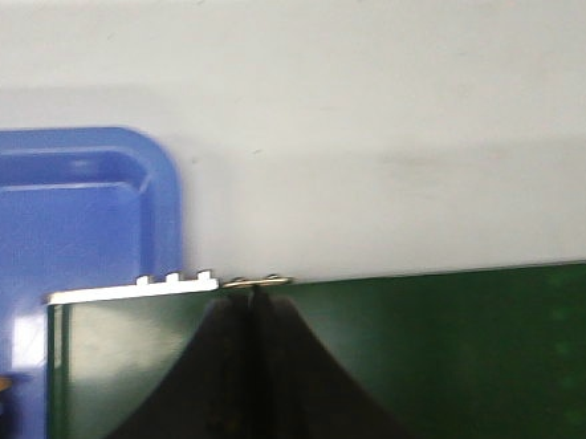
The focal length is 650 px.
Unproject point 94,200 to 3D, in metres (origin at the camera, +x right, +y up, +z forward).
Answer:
(-0.108, 0.010, 0.348)

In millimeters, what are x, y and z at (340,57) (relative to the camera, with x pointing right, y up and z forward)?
(28, 95, 382)

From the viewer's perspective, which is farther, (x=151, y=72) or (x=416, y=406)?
(x=151, y=72)

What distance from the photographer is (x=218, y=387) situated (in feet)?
0.268

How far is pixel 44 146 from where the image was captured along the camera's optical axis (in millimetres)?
323

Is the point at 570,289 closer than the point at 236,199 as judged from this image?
Yes

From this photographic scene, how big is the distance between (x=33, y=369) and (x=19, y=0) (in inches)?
8.20

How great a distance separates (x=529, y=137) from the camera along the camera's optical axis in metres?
0.384

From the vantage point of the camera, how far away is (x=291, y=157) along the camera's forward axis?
1.202ft

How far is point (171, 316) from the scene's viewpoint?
0.285 metres

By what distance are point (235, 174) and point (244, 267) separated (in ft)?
0.171

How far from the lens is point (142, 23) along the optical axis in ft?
1.219

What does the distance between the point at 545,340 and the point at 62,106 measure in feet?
0.897

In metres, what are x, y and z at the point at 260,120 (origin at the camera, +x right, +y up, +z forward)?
(-0.019, 0.057, 0.369)

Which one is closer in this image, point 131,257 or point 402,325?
point 402,325

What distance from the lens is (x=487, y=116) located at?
0.384 m

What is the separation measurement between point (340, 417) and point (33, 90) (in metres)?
0.333

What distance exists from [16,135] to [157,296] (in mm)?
118

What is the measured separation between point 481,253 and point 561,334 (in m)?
0.072

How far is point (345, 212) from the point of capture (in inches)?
14.29

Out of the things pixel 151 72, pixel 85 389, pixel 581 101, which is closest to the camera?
pixel 85 389

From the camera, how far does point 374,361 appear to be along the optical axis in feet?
0.970

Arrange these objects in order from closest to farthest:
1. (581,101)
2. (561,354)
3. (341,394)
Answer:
(341,394), (561,354), (581,101)
